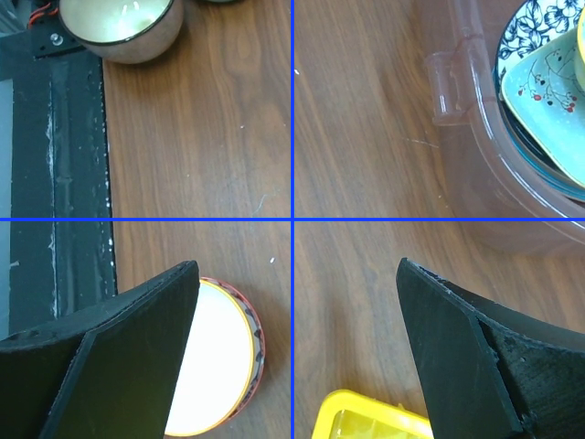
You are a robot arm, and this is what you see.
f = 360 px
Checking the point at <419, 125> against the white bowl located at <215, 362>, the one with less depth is the white bowl located at <215, 362>.
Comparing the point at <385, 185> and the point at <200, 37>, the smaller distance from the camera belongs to the point at <385, 185>.
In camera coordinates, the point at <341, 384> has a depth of 31.9 centimeters.
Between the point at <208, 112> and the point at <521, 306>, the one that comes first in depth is the point at <521, 306>.
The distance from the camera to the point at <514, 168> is 18.7 centimeters.
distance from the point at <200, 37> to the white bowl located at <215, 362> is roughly 37.2 centimeters
